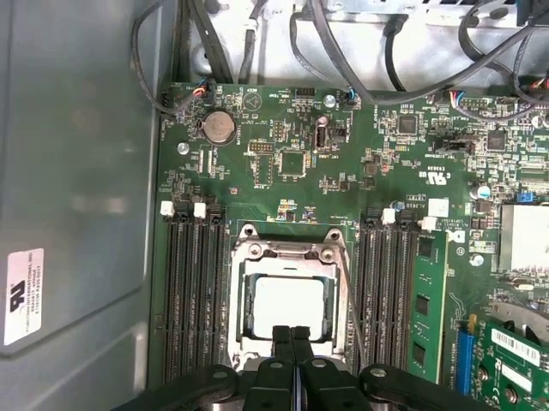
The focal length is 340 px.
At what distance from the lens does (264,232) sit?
0.223 m

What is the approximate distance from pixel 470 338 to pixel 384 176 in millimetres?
114

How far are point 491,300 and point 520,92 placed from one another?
5.22 inches

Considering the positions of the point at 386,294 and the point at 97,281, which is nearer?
the point at 97,281

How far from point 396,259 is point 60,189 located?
188mm

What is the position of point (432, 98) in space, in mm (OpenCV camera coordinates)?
(105, -72, 221)

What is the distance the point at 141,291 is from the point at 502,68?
268 mm

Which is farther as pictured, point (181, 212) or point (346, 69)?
point (181, 212)

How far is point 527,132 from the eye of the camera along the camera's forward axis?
0.720 ft

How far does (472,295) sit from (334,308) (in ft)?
0.298

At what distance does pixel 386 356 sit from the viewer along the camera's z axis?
0.218 m

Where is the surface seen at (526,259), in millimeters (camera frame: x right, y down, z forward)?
(158, 31, 210)

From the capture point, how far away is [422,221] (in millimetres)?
206

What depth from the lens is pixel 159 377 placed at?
22.4 cm

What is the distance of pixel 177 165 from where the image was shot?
0.225 m

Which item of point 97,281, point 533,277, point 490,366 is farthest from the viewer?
point 533,277

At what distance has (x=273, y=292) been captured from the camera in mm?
214

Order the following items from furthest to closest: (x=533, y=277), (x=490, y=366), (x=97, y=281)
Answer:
1. (x=533, y=277)
2. (x=490, y=366)
3. (x=97, y=281)

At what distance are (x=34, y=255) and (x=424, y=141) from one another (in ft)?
0.716

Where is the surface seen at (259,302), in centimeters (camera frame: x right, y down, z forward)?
(-0.8, 5.9, 21.4)

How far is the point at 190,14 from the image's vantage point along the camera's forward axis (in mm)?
237

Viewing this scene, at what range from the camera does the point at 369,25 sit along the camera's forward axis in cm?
23.5
